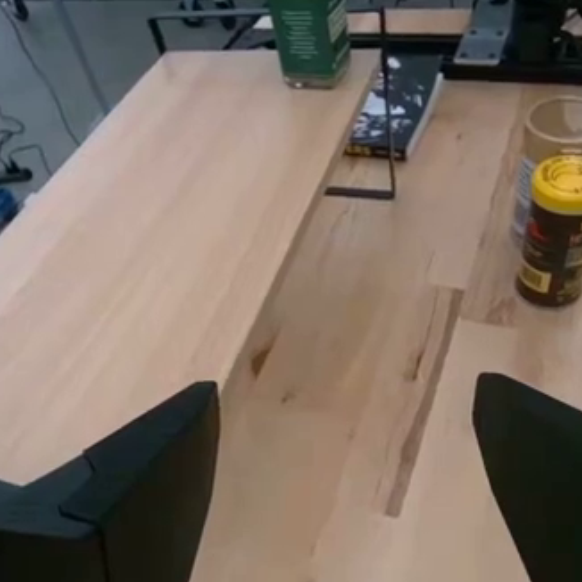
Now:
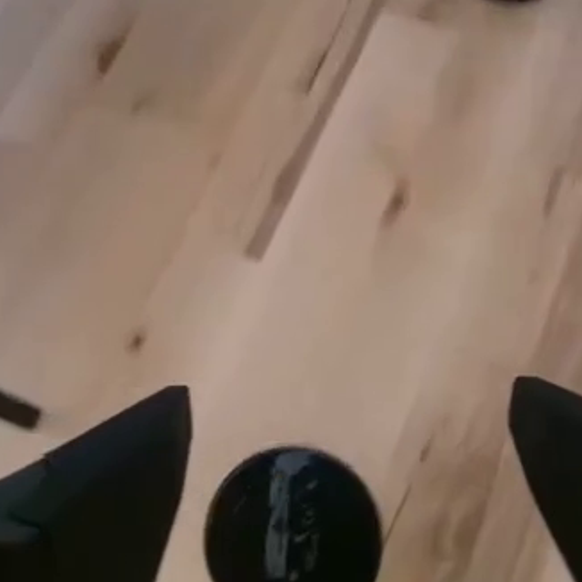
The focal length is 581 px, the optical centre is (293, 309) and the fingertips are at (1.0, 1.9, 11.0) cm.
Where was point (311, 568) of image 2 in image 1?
out of view
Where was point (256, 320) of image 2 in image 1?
[403, 568]
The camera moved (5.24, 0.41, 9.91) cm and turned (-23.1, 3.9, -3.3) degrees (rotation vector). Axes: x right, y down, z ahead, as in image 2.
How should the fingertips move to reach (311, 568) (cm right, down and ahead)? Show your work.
In image 1: out of view, so can't triangulate
Estimated depth: about 13.7 cm
Right of the camera = (x - centre x) * depth / focal length = (311 - 293) * 13.7 / 581 = 0.4 cm
Down from the camera = (y - centre y) * depth / focal length = (568 - 309) * 13.7 / 581 = 6.1 cm
Offset = (right, down, depth) - fingertips = (0.4, 6.1, 13.7) - (1.0, 1.9, 11.0) = (-0.6, 4.2, 2.7) cm
If I closed now, would that point be between the fingertips? no
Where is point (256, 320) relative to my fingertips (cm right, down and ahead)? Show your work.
In image 1: (403, 568)
Lens distortion: small
With the camera's turn undone = (403, 568) rotated by (23.1, -3.9, 3.3) degrees = (347, 321)
Disparity in x = 347 - 256 = 91 px
Pixels from centre = 347 - 293 = 54 px
Depth = (focal length * move right - pixels from centre * move ahead) / disparity = (581 * 5.24 - 54 * 9.91) / 91 = (3044.44 - 535.14) / 91 = 2509.3 / 91 = 27.6 cm
Right of the camera = (x - centre x) * depth / focal length = (256 - 293) * 27.6 / 581 = -1.8 cm
Down from the camera = (y - centre y) * depth / focal length = (320 - 309) * 27.6 / 581 = 0.5 cm
Offset = (right, down, depth) - fingertips = (-1.8, 0.5, 27.6) - (1.0, 1.9, 11.0) = (-2.8, -1.4, 16.6) cm
If I closed now, would that point be between the fingertips? no
